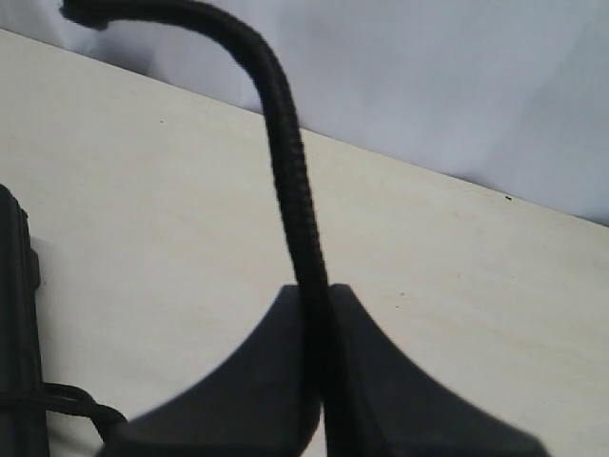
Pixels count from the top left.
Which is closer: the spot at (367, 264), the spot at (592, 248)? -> the spot at (367, 264)
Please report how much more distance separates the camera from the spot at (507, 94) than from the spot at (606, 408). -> roughly 5.9 centimeters
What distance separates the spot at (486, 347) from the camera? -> roughly 38.0 centimeters
